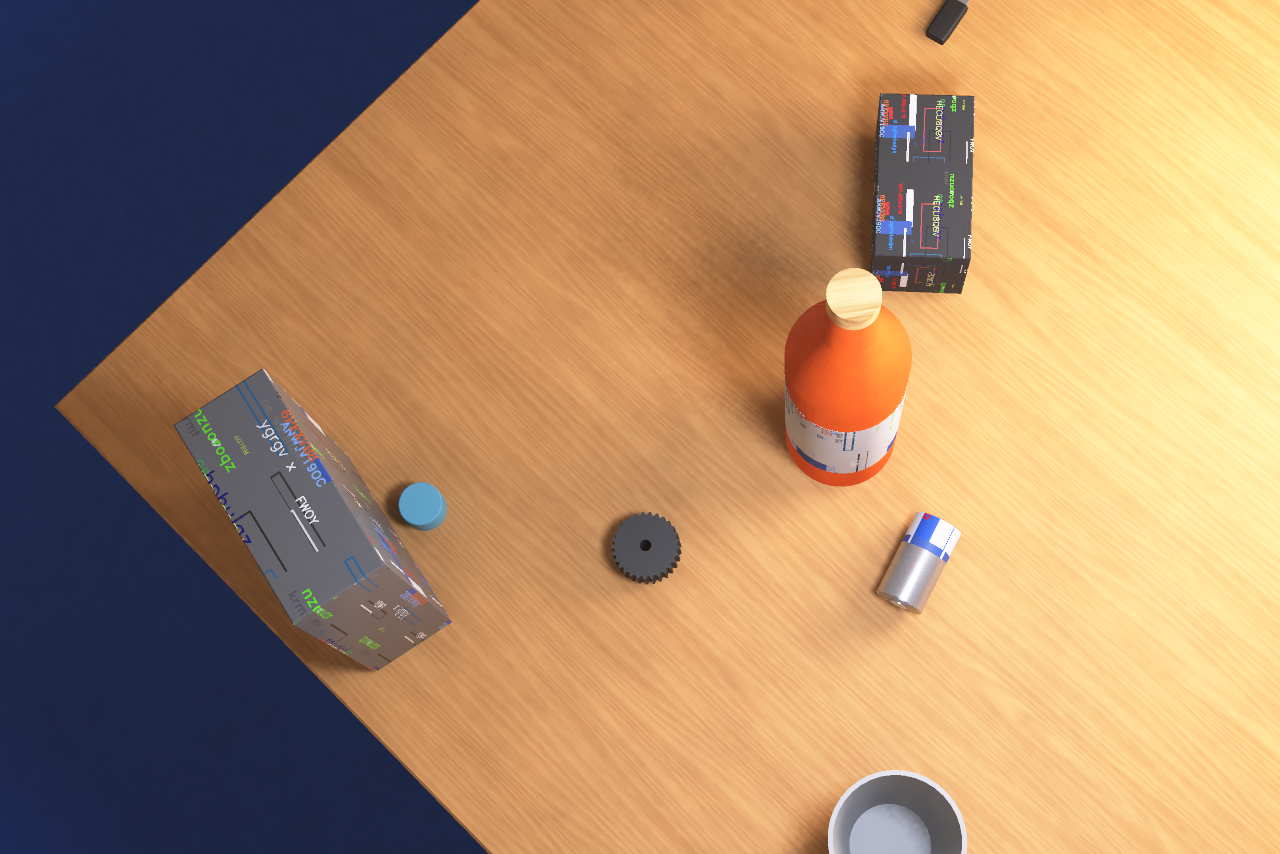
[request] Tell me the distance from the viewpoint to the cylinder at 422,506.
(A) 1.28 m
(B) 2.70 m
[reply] (A)
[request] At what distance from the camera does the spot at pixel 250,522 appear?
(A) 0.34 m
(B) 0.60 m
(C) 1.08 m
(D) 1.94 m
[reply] (C)
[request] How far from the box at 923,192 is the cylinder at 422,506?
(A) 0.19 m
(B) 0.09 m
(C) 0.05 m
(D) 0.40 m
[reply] (D)
